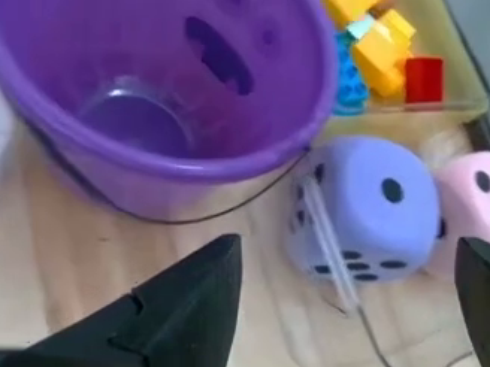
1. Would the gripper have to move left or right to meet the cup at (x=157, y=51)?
left
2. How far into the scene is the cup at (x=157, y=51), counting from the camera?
0.330 m
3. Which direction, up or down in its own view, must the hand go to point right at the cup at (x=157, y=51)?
up
